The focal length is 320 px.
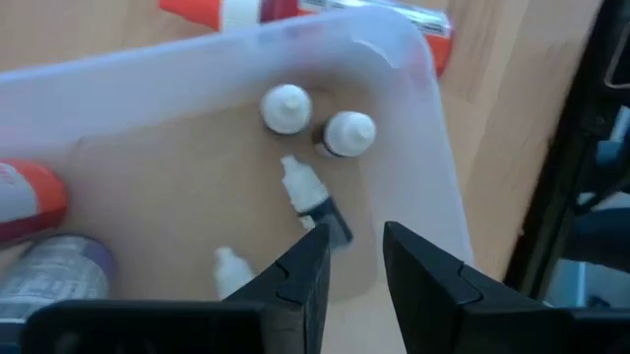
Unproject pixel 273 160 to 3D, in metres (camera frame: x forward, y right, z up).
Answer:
(0.155, -0.022, 0.010)

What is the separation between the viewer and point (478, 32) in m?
0.176

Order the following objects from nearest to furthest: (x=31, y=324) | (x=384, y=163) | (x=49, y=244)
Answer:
(x=31, y=324) → (x=49, y=244) → (x=384, y=163)

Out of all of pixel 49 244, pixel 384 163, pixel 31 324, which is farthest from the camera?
pixel 384 163

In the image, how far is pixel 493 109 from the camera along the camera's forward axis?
0.594 feet

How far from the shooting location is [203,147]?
148 millimetres

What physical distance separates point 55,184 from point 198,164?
0.056 metres

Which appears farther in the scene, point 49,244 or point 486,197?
point 486,197

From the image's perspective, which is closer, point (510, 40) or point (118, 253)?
point (118, 253)

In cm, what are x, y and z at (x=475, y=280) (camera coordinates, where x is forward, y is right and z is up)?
(6.5, 3.3, -2.1)

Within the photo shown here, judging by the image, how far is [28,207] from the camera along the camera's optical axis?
11.1cm

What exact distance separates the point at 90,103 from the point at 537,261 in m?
0.253

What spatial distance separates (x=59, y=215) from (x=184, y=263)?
5.4cm

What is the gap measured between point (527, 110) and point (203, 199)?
18.8 centimetres

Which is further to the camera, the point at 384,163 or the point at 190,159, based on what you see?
the point at 384,163

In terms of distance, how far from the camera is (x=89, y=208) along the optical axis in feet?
0.456

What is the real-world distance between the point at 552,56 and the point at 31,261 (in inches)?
10.78

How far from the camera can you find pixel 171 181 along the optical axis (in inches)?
5.75

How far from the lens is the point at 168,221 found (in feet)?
0.482

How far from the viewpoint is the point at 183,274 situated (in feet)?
0.491

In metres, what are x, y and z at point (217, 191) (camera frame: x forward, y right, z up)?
(0.151, -0.048, -0.005)

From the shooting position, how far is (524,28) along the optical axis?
0.182 metres

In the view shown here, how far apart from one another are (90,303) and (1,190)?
102mm
